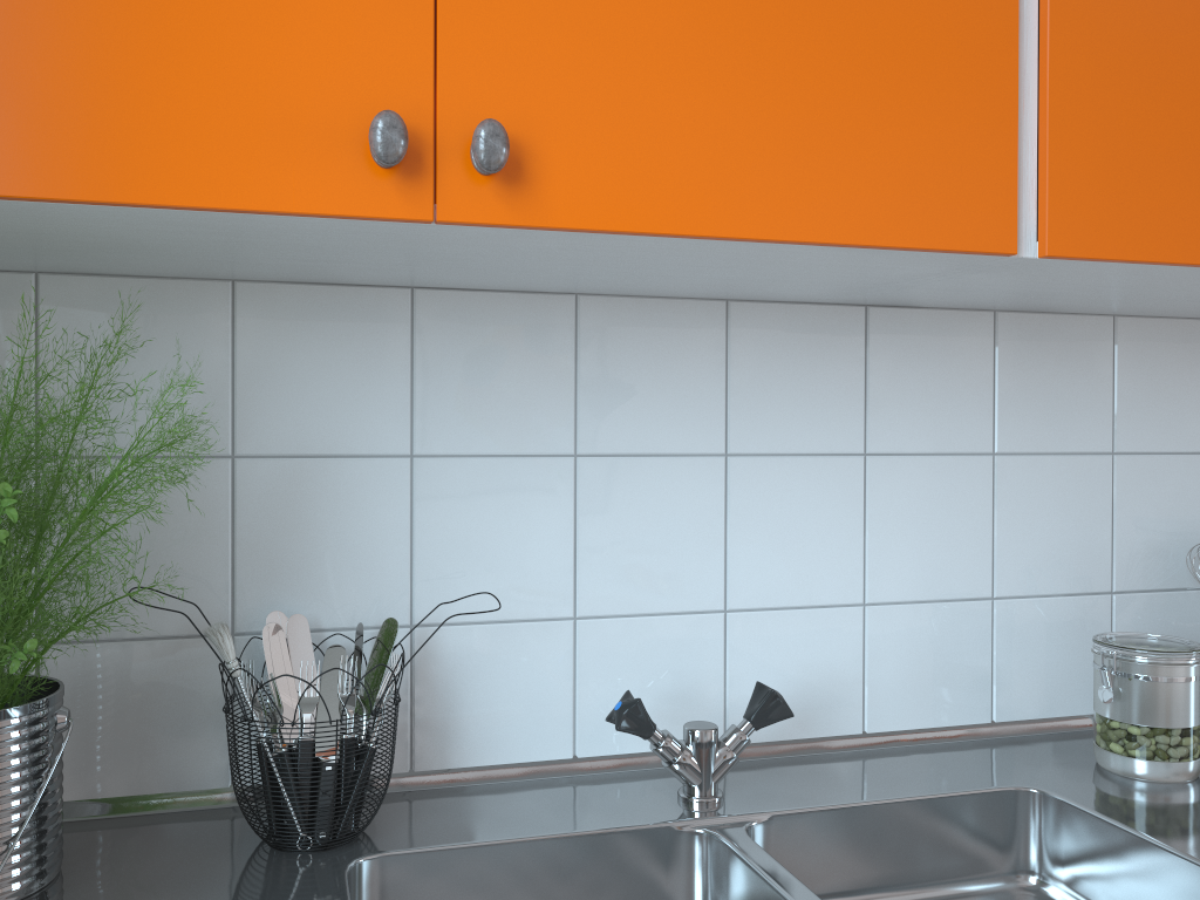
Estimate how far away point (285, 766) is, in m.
1.00
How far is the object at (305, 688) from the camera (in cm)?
105.5
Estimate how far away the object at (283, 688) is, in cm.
105.0
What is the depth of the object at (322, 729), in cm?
103.5
